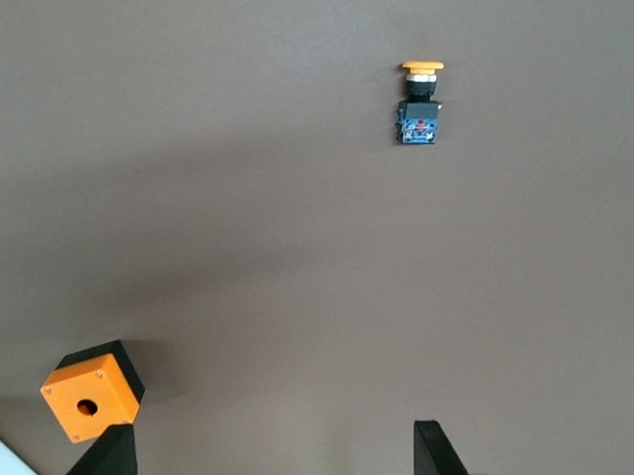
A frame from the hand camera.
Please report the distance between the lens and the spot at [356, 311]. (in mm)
554
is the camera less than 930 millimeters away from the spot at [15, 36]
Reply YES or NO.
YES
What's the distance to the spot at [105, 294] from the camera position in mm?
519
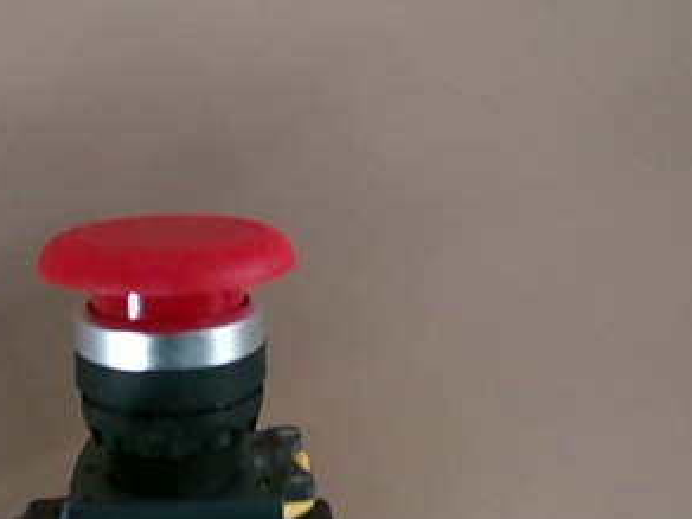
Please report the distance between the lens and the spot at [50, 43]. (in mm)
332
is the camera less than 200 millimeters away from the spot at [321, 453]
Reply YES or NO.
NO
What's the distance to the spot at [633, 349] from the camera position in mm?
403
